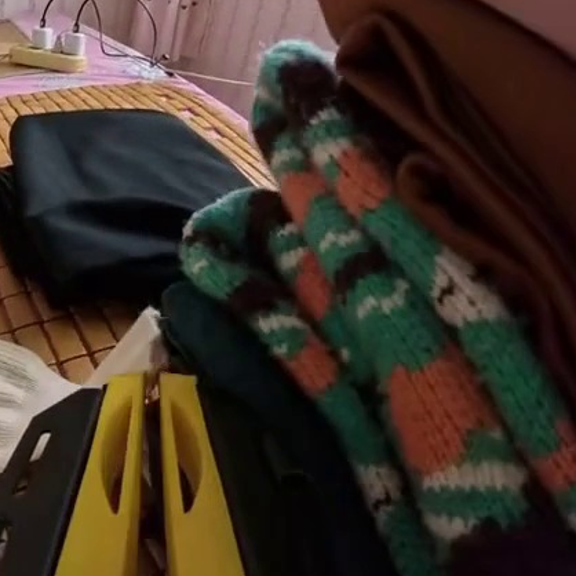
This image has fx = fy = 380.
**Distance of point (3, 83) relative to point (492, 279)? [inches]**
37.6 in.

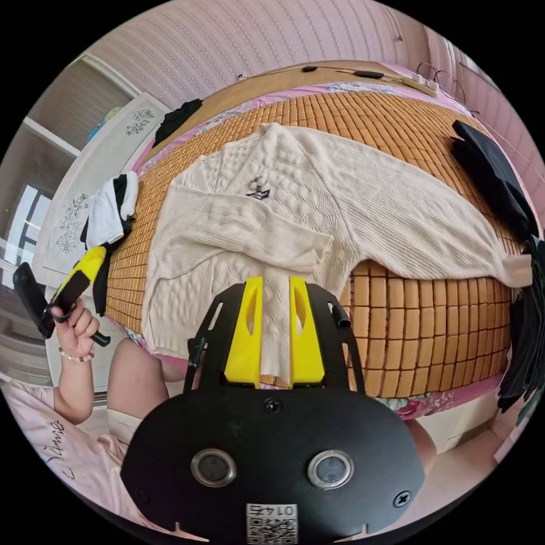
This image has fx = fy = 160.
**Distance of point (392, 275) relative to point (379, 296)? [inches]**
1.5 in.

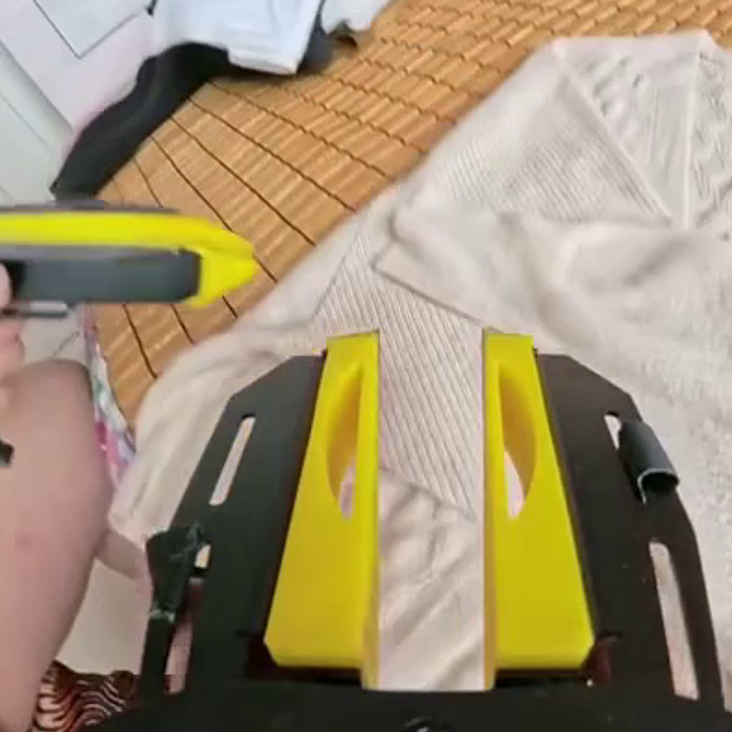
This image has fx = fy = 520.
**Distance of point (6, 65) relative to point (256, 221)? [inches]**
44.3 in.

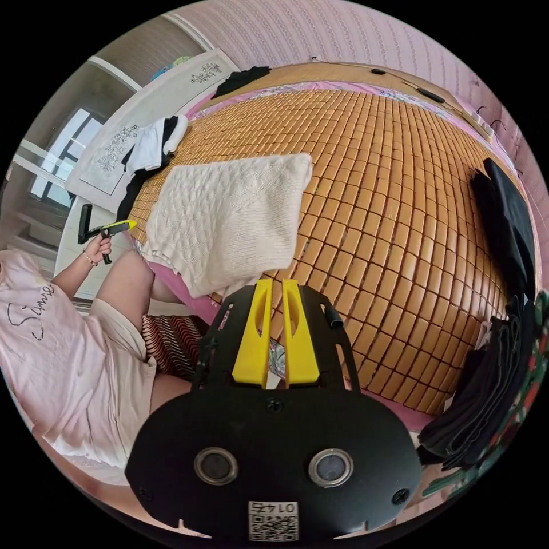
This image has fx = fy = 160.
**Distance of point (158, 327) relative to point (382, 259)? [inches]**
24.5 in.

